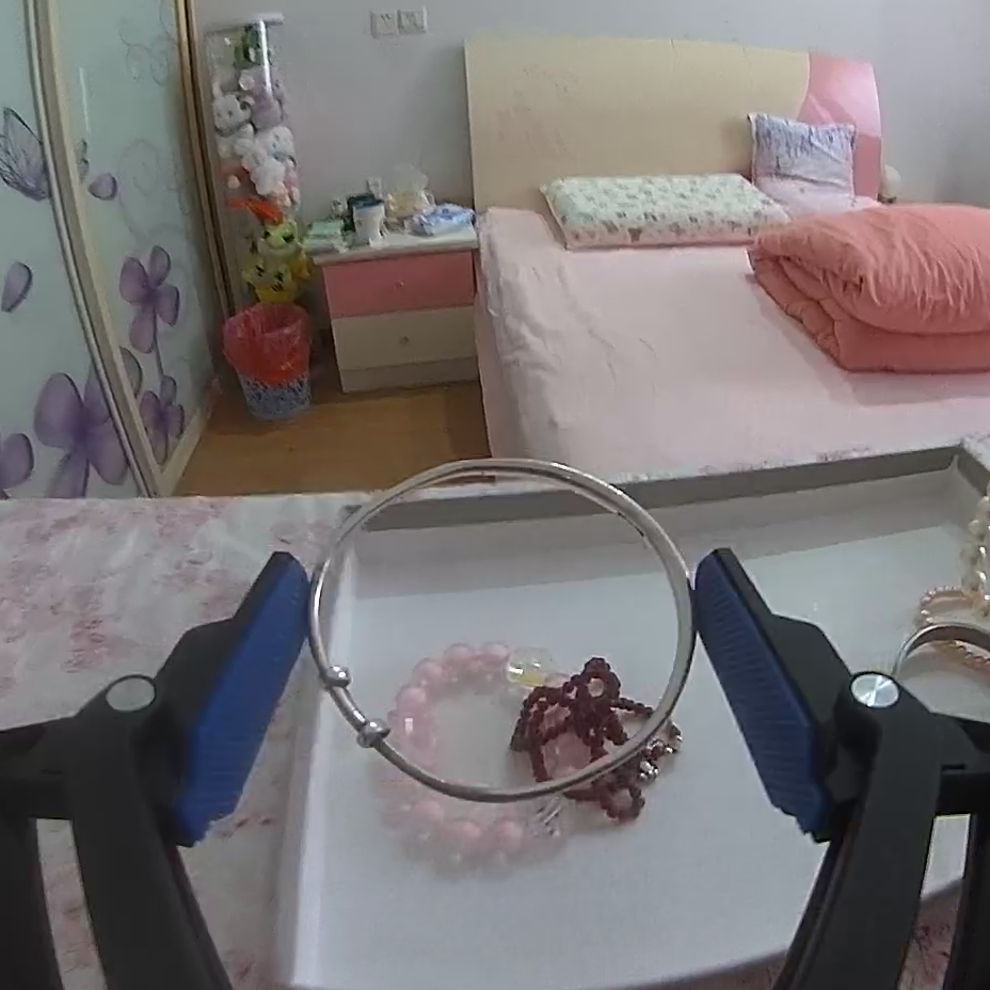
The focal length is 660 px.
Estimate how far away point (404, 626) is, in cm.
26.1
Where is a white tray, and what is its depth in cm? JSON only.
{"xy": [693, 889], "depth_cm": 15.4}
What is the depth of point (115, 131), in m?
1.32
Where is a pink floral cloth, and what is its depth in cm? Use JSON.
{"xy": [12, 609], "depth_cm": 25.8}
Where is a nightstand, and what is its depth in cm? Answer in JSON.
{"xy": [397, 297], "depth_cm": 185.6}
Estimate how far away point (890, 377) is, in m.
1.06
